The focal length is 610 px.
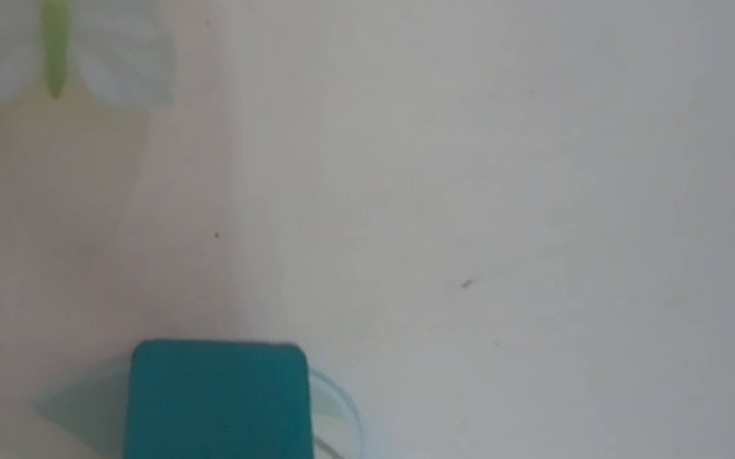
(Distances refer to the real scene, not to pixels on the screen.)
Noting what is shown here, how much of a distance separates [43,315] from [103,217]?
0.78 inches

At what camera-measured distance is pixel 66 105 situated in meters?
0.09

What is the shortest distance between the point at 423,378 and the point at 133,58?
73mm

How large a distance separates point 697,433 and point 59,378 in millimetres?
117

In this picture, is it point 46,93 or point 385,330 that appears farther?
point 385,330

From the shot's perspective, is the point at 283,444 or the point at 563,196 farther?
the point at 563,196

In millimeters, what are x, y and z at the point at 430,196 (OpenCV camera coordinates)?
(9, -5, 110)

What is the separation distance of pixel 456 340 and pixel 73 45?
0.269ft

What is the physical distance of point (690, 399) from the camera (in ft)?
0.42

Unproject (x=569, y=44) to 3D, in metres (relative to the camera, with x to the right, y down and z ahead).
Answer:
(0.032, -0.029, 0.112)

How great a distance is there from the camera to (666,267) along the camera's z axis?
4.83 inches

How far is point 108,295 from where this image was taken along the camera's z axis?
0.10 metres

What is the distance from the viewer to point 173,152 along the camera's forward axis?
99 millimetres

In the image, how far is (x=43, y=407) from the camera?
0.325 feet

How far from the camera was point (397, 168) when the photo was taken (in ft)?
0.35

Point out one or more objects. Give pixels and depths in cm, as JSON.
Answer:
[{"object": "teal block", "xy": [214, 451], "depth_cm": 9.1}]

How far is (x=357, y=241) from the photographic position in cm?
10.8
